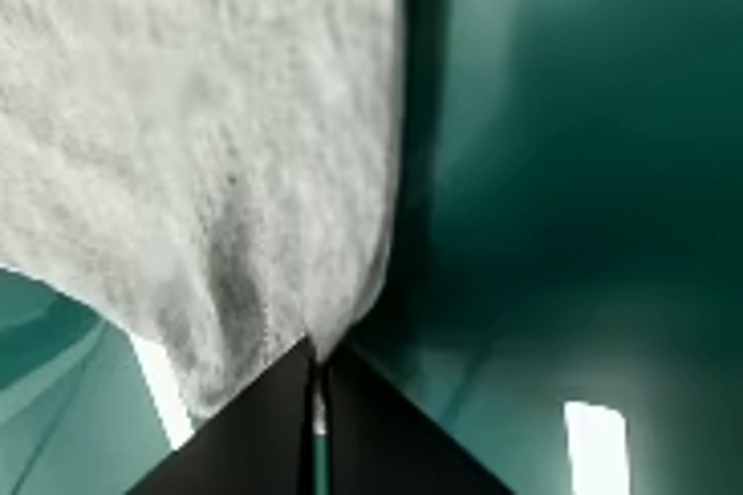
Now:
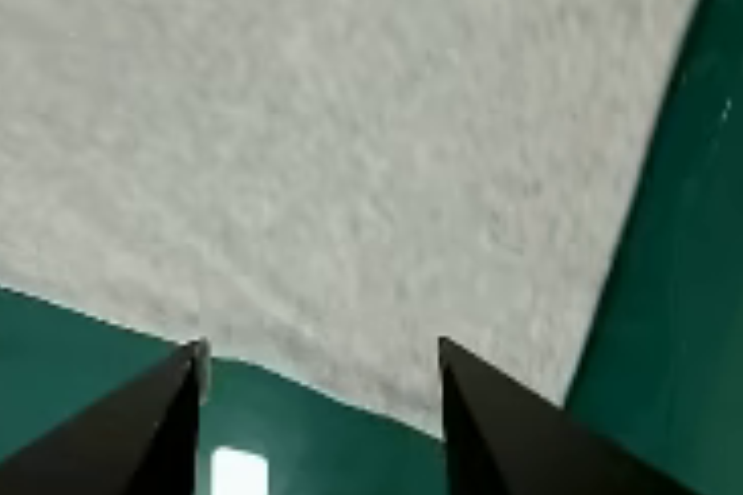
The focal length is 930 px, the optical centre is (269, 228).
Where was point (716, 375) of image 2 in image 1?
out of view
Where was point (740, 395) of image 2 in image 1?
out of view
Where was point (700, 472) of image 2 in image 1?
out of view
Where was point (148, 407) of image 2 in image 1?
on the gripper
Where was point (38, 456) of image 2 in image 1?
on the gripper
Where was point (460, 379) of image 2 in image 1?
on the gripper
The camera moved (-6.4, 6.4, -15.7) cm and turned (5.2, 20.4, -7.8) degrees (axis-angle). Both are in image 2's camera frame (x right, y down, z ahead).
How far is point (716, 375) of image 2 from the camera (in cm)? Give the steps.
Same point in image 1: out of view, so can't triangulate
Estimated depth: about 28.9 cm
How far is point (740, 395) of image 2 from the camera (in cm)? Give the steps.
Same point in image 1: out of view, so can't triangulate
Estimated depth: about 28.9 cm
